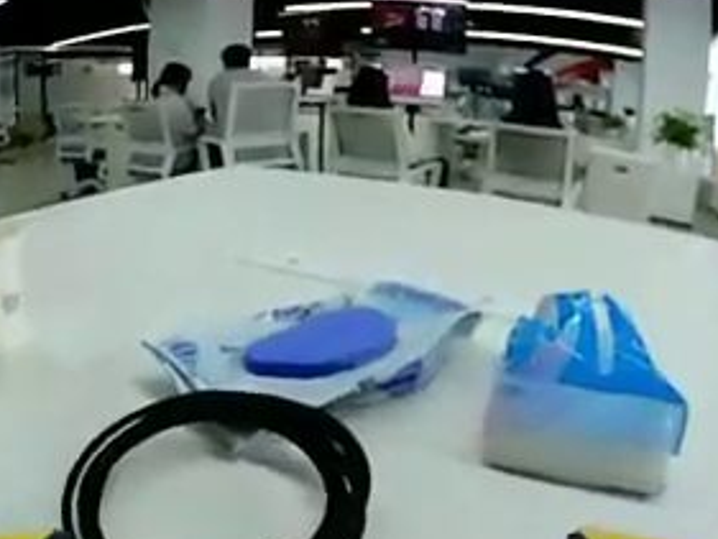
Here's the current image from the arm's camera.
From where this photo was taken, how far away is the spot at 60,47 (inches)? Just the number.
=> 167.7
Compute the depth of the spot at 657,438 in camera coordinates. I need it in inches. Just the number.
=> 9.0
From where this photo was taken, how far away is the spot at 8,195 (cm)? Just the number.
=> 342.3
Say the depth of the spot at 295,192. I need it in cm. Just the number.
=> 95.5
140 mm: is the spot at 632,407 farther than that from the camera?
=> Yes
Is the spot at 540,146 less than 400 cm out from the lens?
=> Yes
